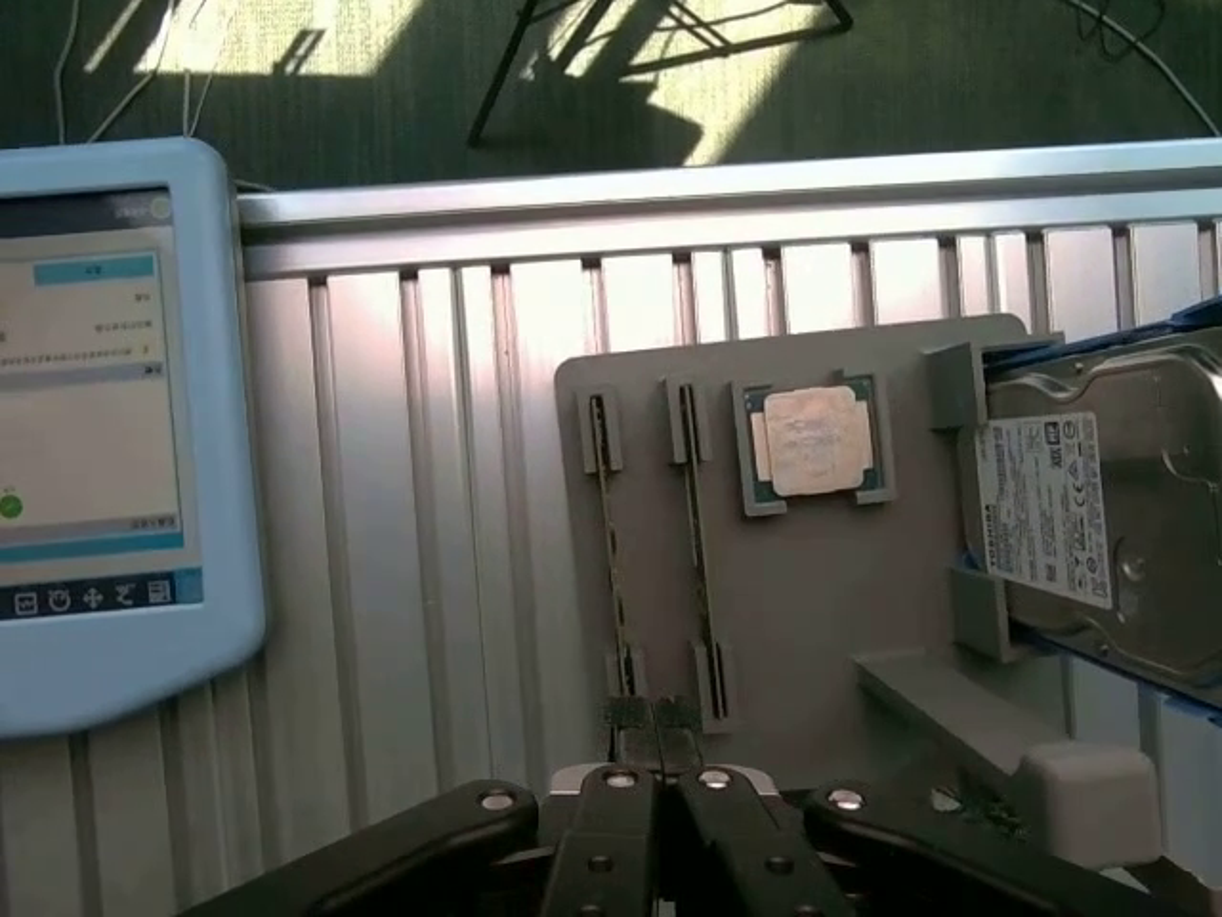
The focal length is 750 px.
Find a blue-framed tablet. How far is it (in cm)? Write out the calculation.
Position in the image: (128, 520)
Endpoints: (132, 142), (132, 709)
Span in pixels = 709 − 142 = 567 px
Actual span ≈ 22.1 cm
Depth = focal length × actual span / span in pixels = 750 × 22.1 / 567 = 29.2 cm
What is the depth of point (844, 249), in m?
0.333
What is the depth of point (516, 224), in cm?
33.0
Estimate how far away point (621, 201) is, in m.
0.329
